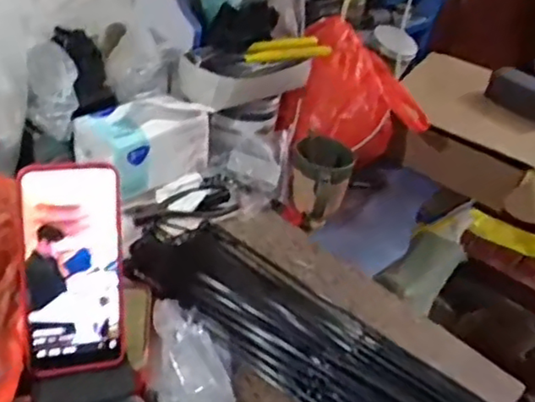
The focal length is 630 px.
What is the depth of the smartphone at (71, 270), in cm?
49.3
